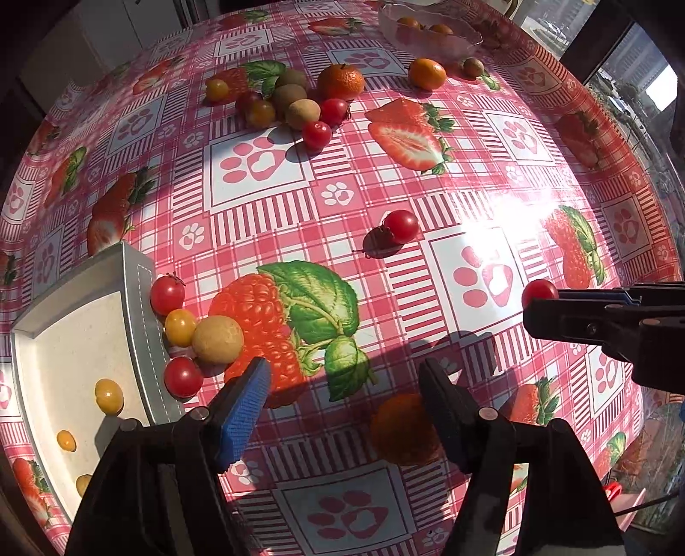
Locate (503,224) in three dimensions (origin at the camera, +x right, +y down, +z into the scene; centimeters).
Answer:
(11.6, -4.9, 16.4)

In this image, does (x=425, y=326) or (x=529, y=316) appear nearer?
(x=529, y=316)

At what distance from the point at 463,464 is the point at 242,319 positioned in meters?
0.13

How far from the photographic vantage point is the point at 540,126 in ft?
0.65

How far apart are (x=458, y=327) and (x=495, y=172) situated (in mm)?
134

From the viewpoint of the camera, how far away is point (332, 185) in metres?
0.16

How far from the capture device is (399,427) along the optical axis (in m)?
0.10

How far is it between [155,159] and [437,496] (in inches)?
12.91

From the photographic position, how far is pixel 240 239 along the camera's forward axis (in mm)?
149

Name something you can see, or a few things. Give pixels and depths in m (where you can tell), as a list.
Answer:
- yellow tomato (180, 327): 0.119 m
- white tray (137, 300): 0.112 m
- small orange fruit (403, 430): 0.104 m
- glass bowl (428, 43)
- tan longan (217, 339): 0.116 m
- kumquat (427, 74): 0.167 m

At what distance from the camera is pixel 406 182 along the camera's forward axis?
16.4 cm

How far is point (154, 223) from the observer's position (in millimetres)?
149

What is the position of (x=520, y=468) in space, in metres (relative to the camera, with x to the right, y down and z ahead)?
(0.128, 0.128, 0.127)

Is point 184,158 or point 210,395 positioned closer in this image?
point 210,395

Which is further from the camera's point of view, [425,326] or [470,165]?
[470,165]

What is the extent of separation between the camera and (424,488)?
125mm

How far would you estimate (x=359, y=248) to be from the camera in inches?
6.01

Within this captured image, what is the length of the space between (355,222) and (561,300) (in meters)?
0.12
